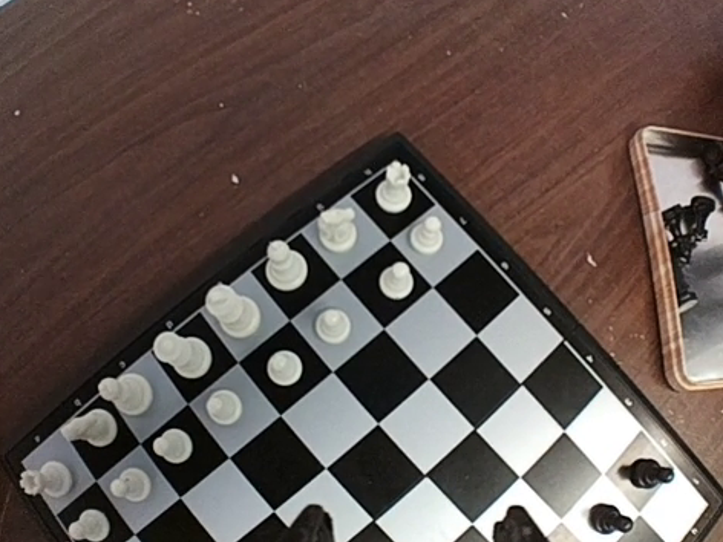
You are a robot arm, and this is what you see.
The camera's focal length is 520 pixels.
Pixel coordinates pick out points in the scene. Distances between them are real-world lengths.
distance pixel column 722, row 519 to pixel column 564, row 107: 278 millimeters
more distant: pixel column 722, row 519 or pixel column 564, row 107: Pixel column 564, row 107
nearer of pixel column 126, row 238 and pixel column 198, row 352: Pixel column 198, row 352
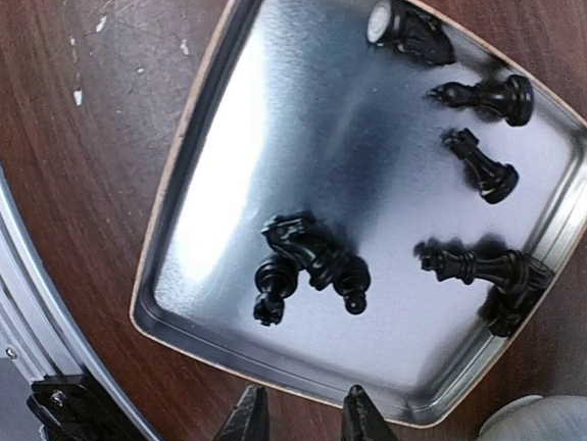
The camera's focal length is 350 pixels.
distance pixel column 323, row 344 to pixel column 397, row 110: 109 millimeters
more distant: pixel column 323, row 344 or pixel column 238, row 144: Pixel column 323, row 344
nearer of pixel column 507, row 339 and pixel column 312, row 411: Pixel column 507, row 339
